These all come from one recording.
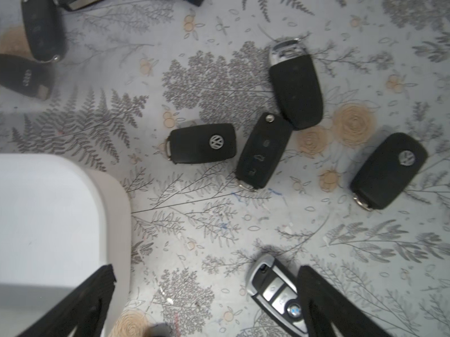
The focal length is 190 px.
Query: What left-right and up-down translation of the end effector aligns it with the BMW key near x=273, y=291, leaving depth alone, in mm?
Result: right: 60; down: 78
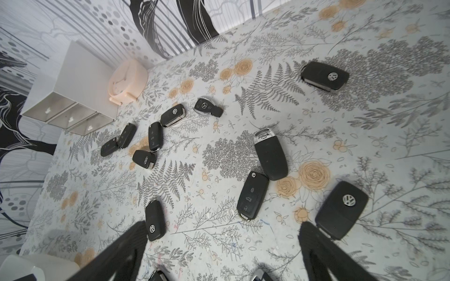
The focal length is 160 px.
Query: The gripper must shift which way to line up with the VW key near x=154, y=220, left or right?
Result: left
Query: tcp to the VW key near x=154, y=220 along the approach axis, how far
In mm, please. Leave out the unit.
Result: 135
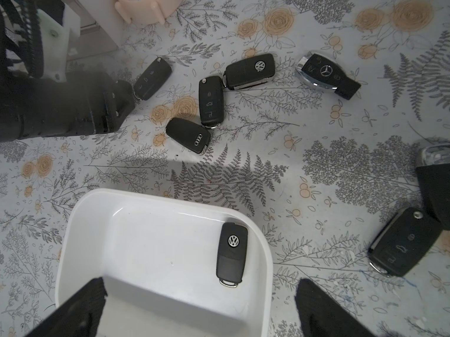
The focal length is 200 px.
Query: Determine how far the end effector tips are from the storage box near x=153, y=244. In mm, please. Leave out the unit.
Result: 201
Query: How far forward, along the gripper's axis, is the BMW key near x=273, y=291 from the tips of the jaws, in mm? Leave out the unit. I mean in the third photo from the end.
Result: 42
